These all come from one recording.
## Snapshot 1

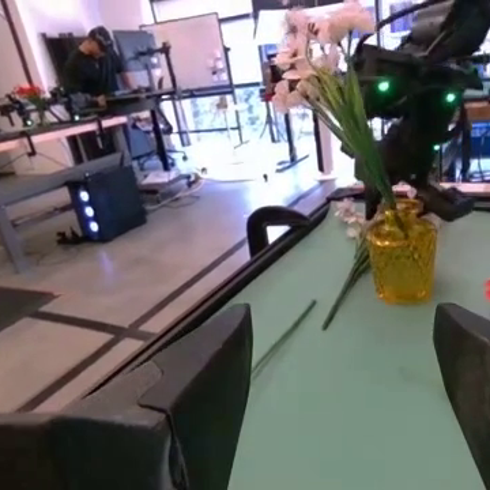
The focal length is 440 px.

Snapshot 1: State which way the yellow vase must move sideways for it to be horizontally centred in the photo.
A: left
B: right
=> A
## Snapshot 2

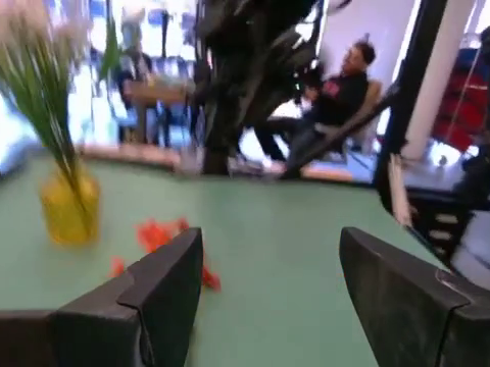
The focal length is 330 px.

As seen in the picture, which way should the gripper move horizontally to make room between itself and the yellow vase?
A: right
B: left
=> A
